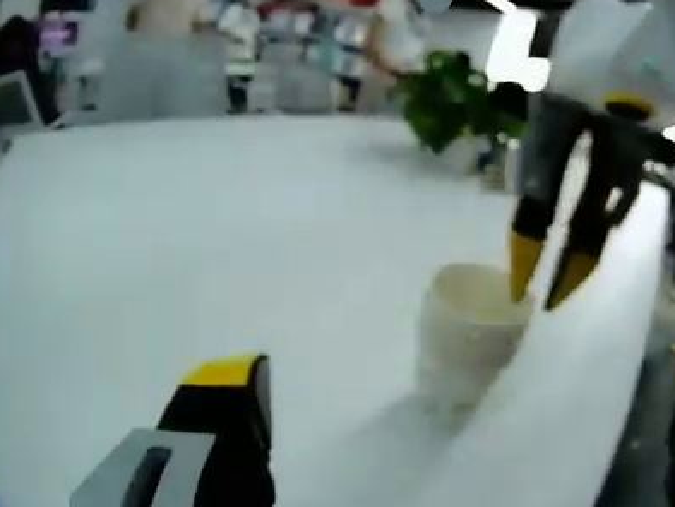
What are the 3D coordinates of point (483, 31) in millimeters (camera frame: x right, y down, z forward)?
(2163, -3587, 4743)

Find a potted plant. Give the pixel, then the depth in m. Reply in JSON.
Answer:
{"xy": [446, 103], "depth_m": 0.746}

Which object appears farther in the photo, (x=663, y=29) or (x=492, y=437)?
(x=492, y=437)

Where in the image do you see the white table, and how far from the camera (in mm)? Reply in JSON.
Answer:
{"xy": [165, 242], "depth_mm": 437}

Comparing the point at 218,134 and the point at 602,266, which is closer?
the point at 602,266

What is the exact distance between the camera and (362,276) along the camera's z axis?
435mm

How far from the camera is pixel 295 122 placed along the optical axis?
1.15 metres

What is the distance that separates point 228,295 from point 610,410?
394mm

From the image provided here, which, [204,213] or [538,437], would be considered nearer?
[538,437]

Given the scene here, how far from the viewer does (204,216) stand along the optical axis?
51.1cm

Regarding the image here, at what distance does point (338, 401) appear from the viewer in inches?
10.91

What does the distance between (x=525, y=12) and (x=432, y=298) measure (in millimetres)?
6028

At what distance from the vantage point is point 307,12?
459.4cm

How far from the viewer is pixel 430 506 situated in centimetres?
19.7

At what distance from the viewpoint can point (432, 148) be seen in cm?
81.7

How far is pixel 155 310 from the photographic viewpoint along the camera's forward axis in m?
0.33

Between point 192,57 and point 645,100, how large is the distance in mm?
1182

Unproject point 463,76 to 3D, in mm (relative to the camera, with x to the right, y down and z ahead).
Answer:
(274, -410, 734)

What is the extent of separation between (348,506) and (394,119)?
1576mm
